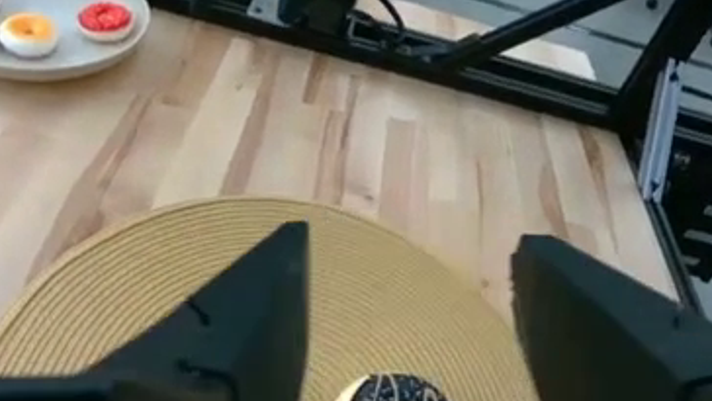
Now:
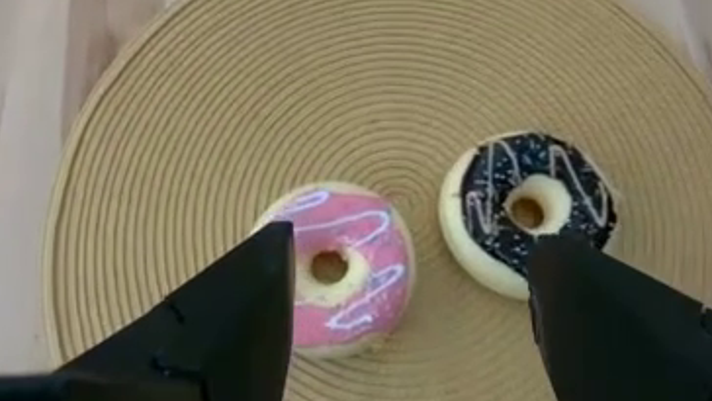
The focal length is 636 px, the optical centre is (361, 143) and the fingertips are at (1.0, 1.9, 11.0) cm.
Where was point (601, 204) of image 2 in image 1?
out of view
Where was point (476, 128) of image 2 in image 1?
[369, 366]
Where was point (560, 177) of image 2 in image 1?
out of view
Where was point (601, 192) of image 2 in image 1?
out of view
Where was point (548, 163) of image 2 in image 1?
out of view
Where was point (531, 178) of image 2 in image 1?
out of view
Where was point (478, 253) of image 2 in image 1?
out of view
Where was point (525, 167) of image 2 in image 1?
[403, 399]
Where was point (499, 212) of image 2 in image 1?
out of view
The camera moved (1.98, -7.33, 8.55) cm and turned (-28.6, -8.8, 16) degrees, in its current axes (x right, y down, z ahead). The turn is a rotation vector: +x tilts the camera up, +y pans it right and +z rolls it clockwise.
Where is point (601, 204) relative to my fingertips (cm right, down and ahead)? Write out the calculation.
Match in image 1: out of view, so can't triangulate
Depth ≈ 29.2 cm
Right of the camera = (x - centre x) × depth / focal length = (601 - 361) × 29.2 / 636 = 11.0 cm
Down from the camera = (y - centre y) × depth / focal length = (204 - 143) × 29.2 / 636 = 2.8 cm
Offset = (right, down, depth) - fingertips = (11.0, 2.8, 29.2) - (1.0, 1.9, 11.0) = (10.0, 0.9, 18.2) cm
Between the fingers? no
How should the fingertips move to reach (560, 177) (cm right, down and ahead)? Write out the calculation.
Match in image 1: out of view, so can't triangulate
Depth ≈ 30.0 cm
Right of the camera = (x - centre x) × depth / focal length = (560 - 361) × 30.0 / 636 = 9.4 cm
Down from the camera = (y - centre y) × depth / focal length = (177 - 143) × 30.0 / 636 = 1.6 cm
Offset = (right, down, depth) - fingertips = (9.4, 1.6, 30.0) - (1.0, 1.9, 11.0) = (8.4, -0.3, 19.0) cm
Between the fingers? no
